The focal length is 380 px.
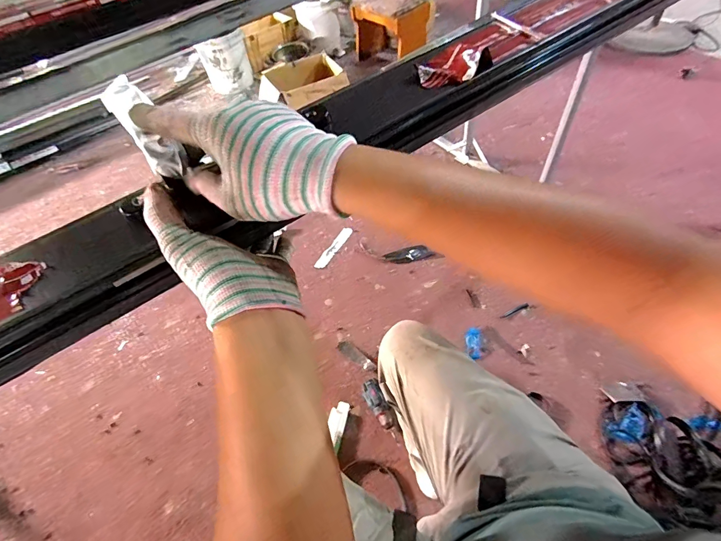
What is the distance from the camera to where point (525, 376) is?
1.18 metres

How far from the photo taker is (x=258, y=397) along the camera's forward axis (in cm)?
25.5

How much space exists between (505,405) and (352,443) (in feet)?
2.21

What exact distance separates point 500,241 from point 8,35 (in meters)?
0.95

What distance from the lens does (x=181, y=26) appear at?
0.82m

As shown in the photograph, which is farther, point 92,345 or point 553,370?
point 92,345

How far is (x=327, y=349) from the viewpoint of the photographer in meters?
1.27

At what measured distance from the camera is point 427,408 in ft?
1.93

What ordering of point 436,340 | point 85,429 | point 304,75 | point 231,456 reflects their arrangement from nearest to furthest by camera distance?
point 231,456 → point 436,340 → point 85,429 → point 304,75

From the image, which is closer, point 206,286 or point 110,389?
point 206,286

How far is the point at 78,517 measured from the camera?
1078 millimetres

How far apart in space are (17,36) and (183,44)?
0.948 feet

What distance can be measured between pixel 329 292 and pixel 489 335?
592 millimetres

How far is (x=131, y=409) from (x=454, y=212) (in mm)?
1369

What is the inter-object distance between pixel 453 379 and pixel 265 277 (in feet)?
1.31

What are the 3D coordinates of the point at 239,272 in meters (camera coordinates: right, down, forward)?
(-0.086, 0.002, 0.269)

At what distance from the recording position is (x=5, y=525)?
1095mm

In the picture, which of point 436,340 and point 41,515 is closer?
point 436,340

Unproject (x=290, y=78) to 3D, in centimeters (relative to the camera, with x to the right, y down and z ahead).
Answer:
(-40.5, -110.8, 217.4)

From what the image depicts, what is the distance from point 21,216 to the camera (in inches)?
78.90

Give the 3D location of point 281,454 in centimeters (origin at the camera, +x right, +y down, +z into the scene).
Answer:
(-5.2, 12.2, 24.9)

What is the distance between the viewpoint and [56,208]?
1.98 metres

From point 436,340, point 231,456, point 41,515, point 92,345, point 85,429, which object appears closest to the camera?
point 231,456
